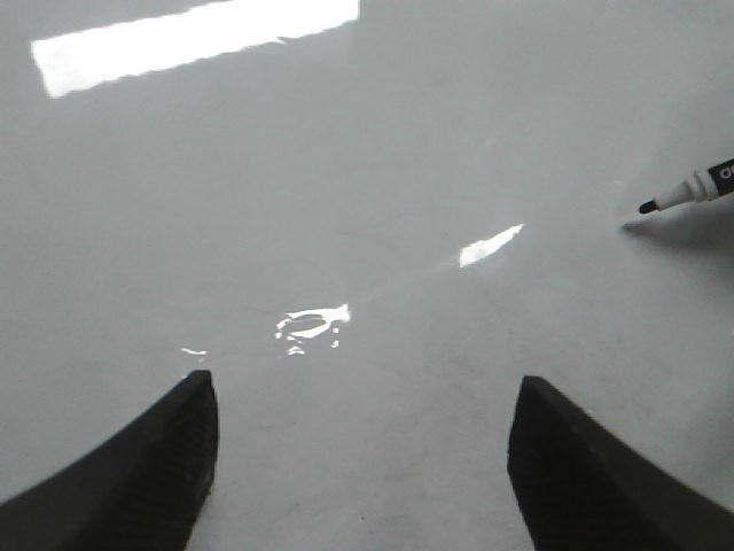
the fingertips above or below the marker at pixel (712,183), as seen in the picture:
below
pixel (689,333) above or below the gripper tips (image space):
above
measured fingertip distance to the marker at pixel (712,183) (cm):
21
